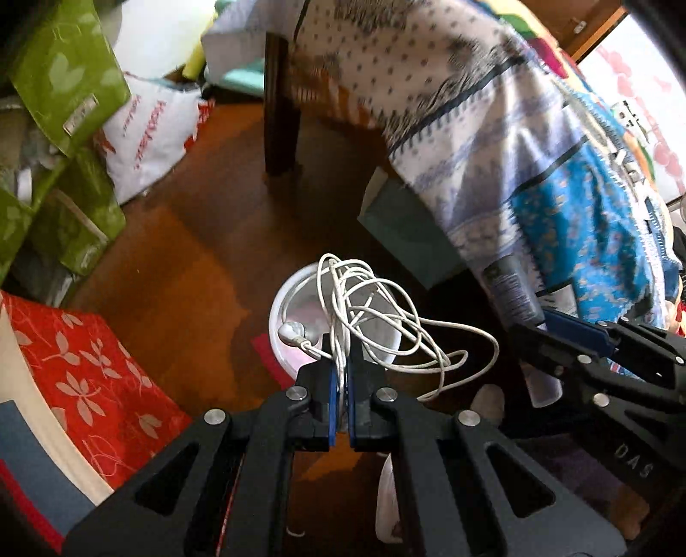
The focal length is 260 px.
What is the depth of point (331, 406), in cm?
7.6
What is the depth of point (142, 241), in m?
0.48
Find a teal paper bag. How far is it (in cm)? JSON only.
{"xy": [403, 223], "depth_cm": 51.1}
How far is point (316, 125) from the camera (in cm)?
65.9
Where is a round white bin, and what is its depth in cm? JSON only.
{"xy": [275, 315], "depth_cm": 33.4}
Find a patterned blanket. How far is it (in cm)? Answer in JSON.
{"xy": [515, 150], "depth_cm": 18.6}
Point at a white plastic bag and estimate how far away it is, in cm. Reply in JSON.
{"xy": [146, 137], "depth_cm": 40.4}
